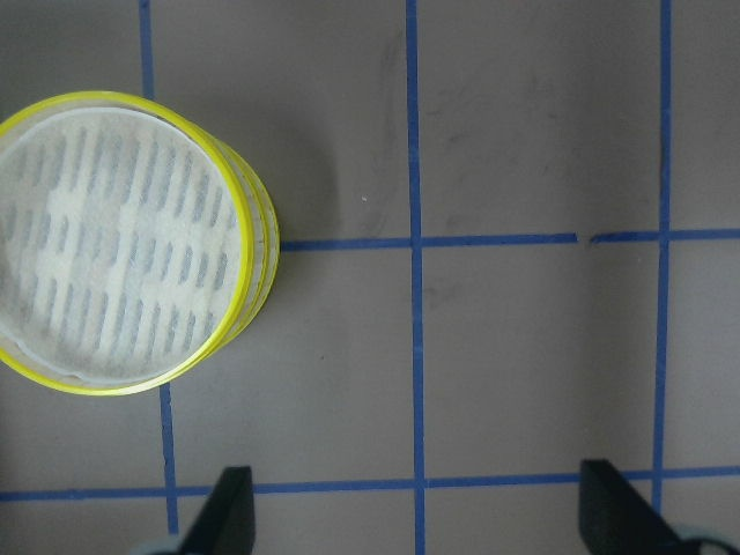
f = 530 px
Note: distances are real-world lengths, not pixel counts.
- direct distance point [619, 485]–point [362, 493]: 43.7 cm
- Euclidean distance point [214, 216] to point [66, 115]: 12.5 cm
- estimated depth of point [75, 406]: 51.2 cm
- depth offset point [362, 493] relative to point [214, 216]: 11.5 cm
- front-most of point [619, 150], point [66, 115]: Point [66, 115]
